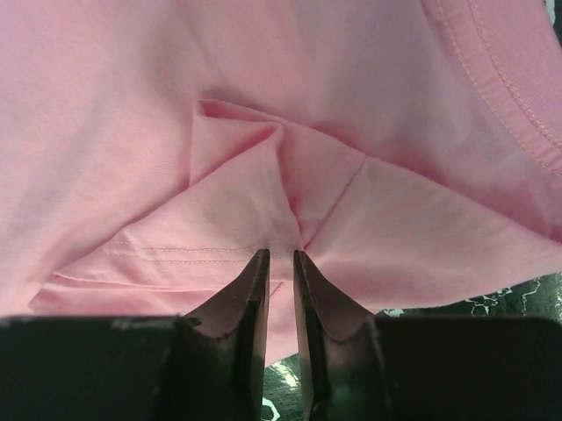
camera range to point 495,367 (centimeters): 3
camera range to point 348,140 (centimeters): 14
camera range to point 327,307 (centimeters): 9
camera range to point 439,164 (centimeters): 14
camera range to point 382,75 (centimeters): 12
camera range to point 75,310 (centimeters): 22
